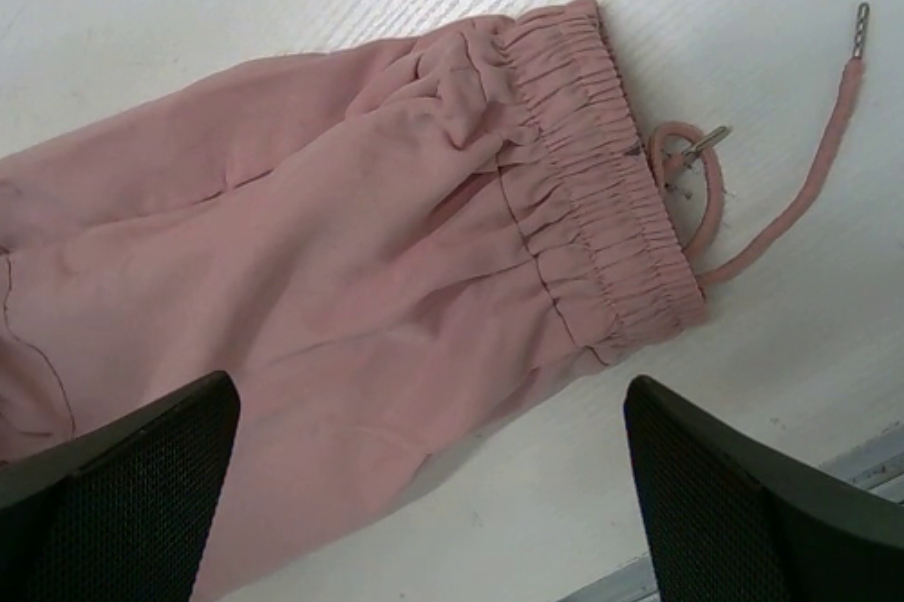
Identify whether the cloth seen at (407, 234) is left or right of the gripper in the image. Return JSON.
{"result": "left"}
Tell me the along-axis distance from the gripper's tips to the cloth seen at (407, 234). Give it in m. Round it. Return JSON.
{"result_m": 0.10}
